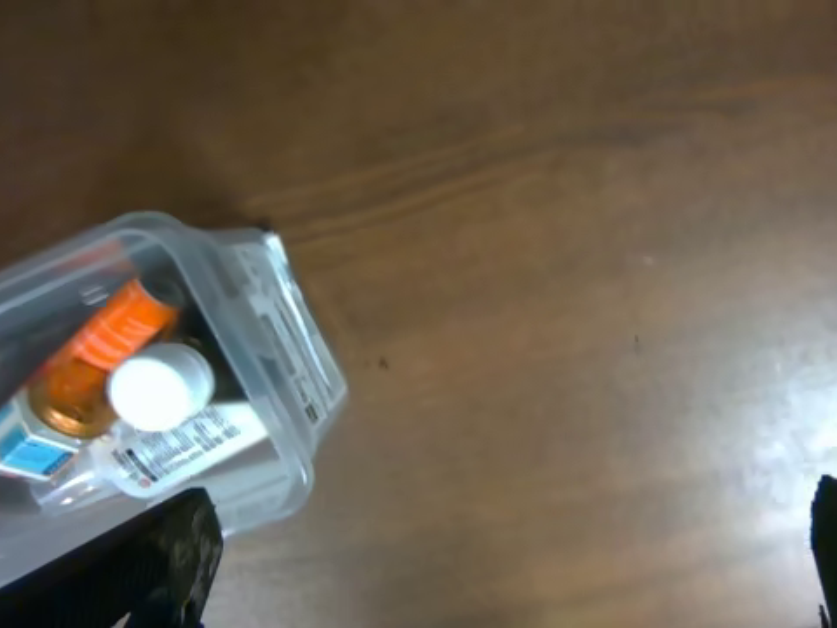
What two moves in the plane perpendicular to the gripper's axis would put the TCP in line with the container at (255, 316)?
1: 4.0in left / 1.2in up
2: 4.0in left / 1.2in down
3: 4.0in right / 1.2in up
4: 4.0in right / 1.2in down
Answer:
2
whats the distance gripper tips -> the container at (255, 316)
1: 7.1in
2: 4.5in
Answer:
1
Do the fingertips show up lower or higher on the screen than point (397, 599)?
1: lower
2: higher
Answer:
2
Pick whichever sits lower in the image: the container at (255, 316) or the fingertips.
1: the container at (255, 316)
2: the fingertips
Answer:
2
